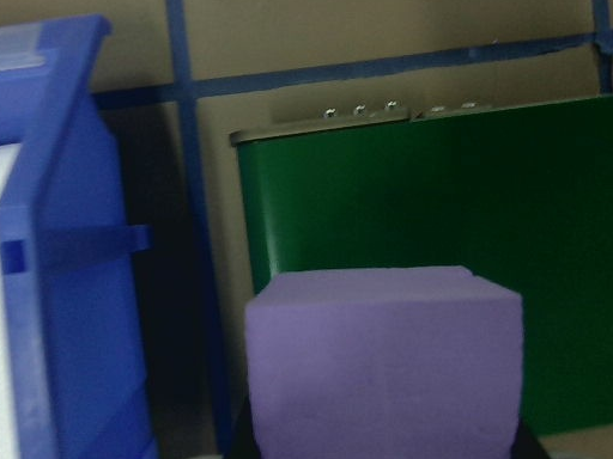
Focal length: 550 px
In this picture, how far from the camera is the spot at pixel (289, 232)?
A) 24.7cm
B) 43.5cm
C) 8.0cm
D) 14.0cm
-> A) 24.7cm
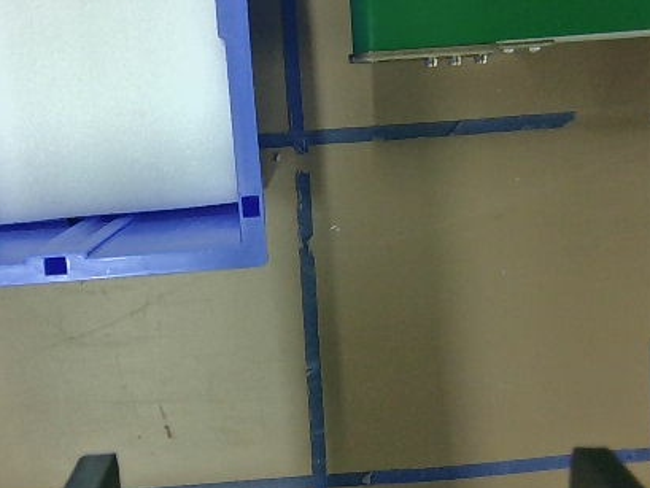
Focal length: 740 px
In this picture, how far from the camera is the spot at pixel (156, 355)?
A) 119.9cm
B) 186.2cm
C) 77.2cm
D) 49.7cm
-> D) 49.7cm
